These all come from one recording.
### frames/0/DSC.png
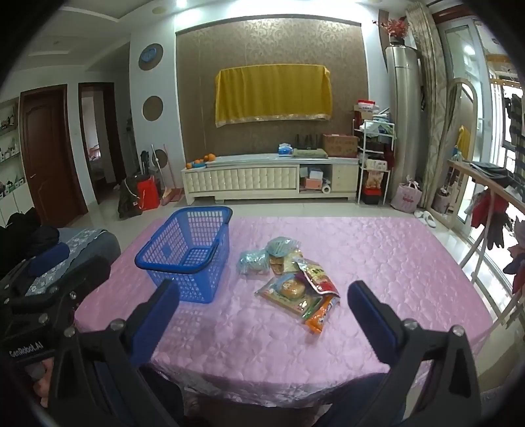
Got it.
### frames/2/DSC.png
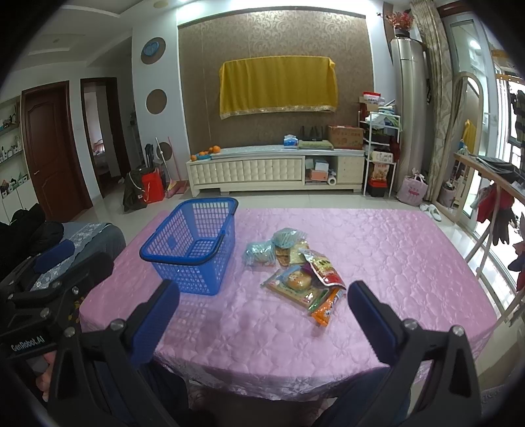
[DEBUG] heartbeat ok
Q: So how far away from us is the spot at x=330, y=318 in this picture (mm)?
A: about 329 millimetres
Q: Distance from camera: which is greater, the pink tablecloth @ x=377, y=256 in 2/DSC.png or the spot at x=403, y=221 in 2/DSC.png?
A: the spot at x=403, y=221 in 2/DSC.png
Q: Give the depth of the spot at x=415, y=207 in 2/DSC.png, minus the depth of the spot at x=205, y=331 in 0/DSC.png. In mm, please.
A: 1137 millimetres
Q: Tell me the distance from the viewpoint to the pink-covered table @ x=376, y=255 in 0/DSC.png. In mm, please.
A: about 492 millimetres
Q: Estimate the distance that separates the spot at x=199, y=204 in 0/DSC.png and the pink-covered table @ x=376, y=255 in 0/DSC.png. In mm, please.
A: about 1695 millimetres
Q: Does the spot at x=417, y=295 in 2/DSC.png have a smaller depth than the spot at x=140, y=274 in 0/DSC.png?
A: yes
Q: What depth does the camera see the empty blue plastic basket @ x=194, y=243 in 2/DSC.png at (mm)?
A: about 536 millimetres
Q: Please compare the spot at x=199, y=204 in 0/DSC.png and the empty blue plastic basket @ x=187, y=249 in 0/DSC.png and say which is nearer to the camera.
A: the empty blue plastic basket @ x=187, y=249 in 0/DSC.png
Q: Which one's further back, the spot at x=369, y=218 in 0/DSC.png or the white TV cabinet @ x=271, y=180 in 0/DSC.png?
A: the white TV cabinet @ x=271, y=180 in 0/DSC.png
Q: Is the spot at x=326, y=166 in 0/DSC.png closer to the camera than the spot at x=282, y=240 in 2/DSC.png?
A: no
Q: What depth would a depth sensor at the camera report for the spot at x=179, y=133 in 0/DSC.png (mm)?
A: about 1837 millimetres
